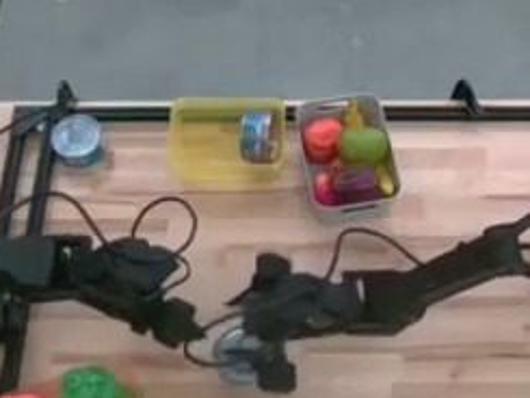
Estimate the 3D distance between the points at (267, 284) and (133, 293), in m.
0.180
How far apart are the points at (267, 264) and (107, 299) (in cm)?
21.7
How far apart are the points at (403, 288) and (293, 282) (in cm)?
13.3
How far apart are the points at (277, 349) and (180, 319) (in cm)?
14.5
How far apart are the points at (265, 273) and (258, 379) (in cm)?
14.2
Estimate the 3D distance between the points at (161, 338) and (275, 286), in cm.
17.9
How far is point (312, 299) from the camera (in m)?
0.818
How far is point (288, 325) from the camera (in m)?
0.897
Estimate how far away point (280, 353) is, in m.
0.932
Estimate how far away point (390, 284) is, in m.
0.841
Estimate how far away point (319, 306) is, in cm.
81.0
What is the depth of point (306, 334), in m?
0.907
